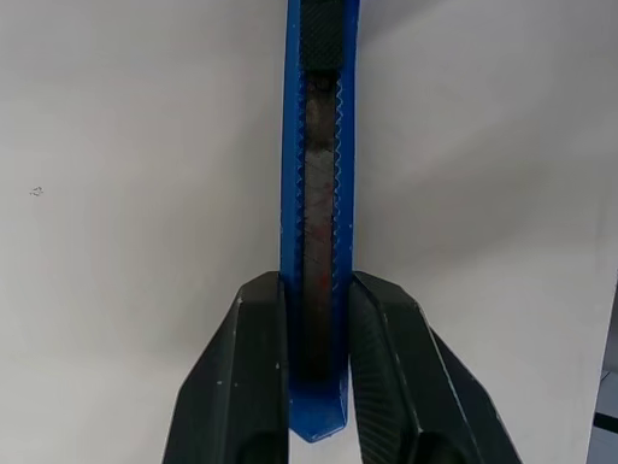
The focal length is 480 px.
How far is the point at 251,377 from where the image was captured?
6.3 centimetres

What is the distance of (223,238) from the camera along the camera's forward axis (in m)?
0.10

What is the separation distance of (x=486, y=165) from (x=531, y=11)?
0.124 feet

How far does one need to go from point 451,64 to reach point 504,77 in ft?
0.04

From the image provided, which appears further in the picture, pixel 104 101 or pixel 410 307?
pixel 104 101

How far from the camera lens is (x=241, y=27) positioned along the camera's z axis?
105mm

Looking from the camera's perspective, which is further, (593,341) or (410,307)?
(593,341)

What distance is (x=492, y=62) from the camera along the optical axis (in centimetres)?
11.1

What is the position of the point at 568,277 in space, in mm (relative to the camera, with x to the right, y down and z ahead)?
(60, 11, 111)

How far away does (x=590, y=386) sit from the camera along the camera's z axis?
111 mm

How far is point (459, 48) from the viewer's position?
4.34 inches

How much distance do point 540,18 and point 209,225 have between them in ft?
0.29

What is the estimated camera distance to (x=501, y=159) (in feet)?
0.36

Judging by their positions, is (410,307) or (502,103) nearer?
(410,307)

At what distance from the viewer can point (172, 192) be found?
4.13 inches

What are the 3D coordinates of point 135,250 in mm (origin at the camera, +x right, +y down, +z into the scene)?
(-40, 4, 105)

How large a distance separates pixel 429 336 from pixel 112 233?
0.07 m

